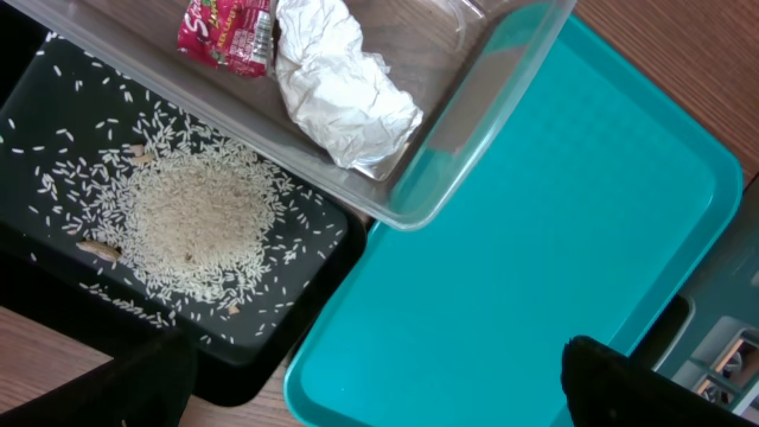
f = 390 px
Question: You're looking through the wrist camera. How would you move to aim straight at the red snack wrapper? (in centimetres) Just the number. Count right and down as positive.
Answer: -10.5, -7.1

Question: Current distance from fingertips to the teal tray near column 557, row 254? (in centimetres) Just the number.
Answer: 31.8

Question: How much should the end effector move right or left, up or down, and forward or back to get to the white tissue? (in centimetres) Just the number. Positive means right and down and forward.
Answer: -2.1, -2.3, +18.9

Question: please estimate depth for the red snack wrapper
(in centimetres) Just the number.
Answer: 25.8

